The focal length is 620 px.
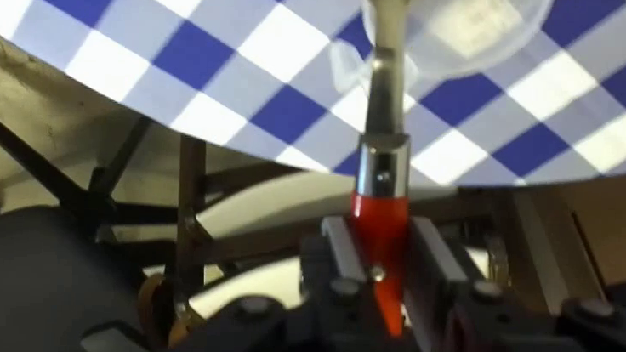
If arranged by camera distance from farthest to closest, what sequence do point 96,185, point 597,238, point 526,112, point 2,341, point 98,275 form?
point 96,185, point 2,341, point 98,275, point 597,238, point 526,112

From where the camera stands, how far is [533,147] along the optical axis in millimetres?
498

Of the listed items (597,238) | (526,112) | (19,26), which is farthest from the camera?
(597,238)

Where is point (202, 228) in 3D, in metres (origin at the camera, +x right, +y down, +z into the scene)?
(-0.187, 0.089, 1.043)

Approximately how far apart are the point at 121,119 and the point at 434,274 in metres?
1.476

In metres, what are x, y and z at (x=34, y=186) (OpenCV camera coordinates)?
(-0.782, 0.030, 1.692)

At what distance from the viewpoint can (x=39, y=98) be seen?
4.767 ft

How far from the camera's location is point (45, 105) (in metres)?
1.472

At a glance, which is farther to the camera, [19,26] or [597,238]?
[597,238]

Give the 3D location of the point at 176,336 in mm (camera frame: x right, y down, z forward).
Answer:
(-211, 248, 944)

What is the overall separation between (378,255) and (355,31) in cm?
27.1

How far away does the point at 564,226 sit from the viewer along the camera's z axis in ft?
3.468

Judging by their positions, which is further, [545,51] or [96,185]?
[96,185]

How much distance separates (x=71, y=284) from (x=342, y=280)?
3.565 ft

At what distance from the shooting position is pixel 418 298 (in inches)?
6.10

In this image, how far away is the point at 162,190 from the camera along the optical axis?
63.82 inches

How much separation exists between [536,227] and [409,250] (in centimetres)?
93.1

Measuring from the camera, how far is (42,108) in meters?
1.476

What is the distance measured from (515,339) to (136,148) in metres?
1.438

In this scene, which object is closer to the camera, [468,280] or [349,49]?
[468,280]

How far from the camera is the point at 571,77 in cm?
44.7

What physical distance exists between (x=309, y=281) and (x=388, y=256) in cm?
3.0

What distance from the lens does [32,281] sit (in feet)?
3.630
